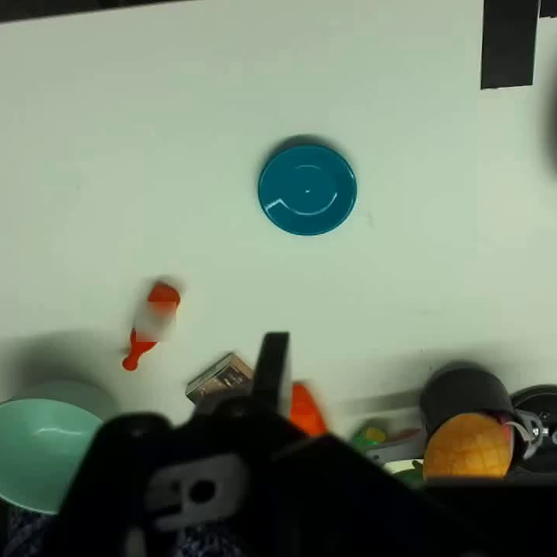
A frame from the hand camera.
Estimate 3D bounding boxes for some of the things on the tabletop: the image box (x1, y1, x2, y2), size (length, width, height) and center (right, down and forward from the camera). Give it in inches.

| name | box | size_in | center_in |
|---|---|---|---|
| orange plastic object | [122, 282, 180, 371] | [4.5, 1.3, 0.8] | [-5.7, 2.1, 25.8] |

